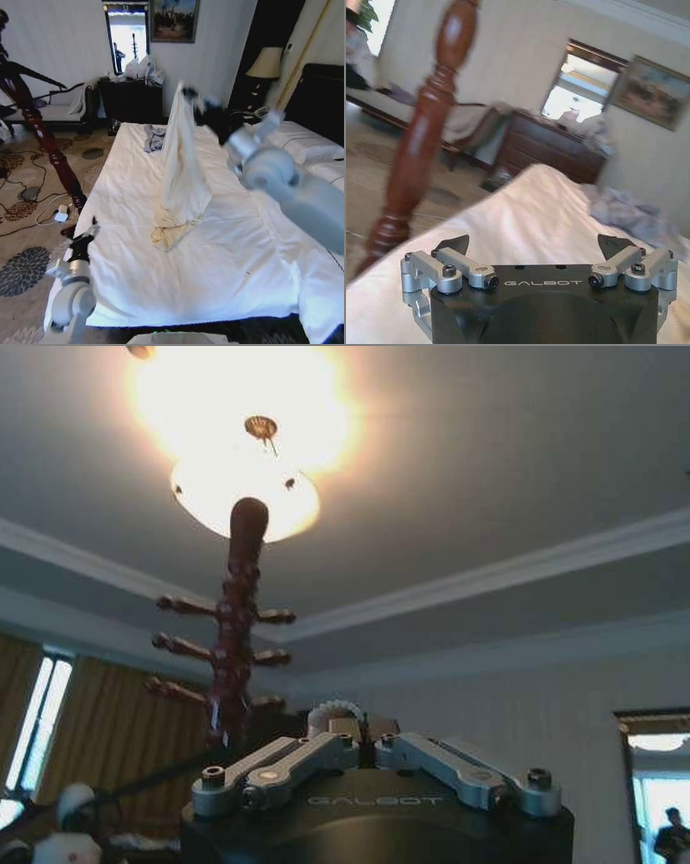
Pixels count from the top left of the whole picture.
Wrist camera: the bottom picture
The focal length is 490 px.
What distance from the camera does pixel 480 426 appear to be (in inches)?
76.59

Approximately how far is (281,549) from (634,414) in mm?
1929

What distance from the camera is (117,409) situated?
201.2cm

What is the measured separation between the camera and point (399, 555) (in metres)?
2.982

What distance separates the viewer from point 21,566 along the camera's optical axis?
10.741ft

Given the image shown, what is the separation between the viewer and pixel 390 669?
4.628 metres

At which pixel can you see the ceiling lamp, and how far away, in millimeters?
(245, 487), 1750 millimeters

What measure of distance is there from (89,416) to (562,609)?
2858 mm

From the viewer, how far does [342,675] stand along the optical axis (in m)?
5.058

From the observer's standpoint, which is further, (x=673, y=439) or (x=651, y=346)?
(x=673, y=439)

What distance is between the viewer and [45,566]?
324.0cm

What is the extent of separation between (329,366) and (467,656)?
9.455 feet

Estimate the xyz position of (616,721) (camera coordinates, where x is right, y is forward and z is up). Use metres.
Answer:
(1.747, 3.133, -0.751)

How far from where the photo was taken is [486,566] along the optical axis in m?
3.005

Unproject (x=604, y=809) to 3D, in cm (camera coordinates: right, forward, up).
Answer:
(161.6, 300.5, -127.4)

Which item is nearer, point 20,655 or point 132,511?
point 132,511

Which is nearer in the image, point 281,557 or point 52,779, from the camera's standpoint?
point 281,557

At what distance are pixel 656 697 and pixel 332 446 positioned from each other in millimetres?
2532
